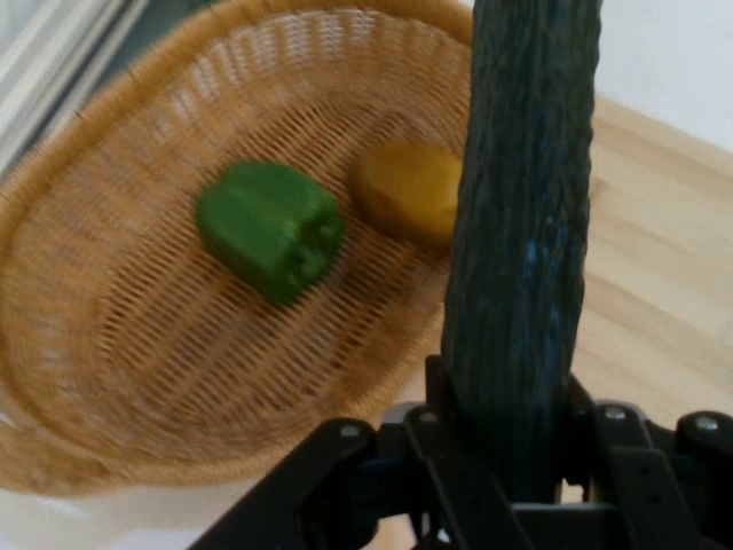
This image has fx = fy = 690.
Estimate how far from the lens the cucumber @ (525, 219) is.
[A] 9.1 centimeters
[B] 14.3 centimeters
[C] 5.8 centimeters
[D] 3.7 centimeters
B
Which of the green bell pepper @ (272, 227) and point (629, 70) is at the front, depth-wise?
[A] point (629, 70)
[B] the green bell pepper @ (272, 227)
B
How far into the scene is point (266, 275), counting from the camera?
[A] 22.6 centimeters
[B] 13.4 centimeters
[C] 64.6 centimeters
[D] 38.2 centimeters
D
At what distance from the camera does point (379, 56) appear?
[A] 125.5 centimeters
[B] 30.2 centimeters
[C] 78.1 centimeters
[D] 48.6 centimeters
D
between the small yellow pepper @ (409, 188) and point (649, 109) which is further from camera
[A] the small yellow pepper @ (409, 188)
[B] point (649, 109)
B
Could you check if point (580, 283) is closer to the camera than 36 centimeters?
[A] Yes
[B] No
A
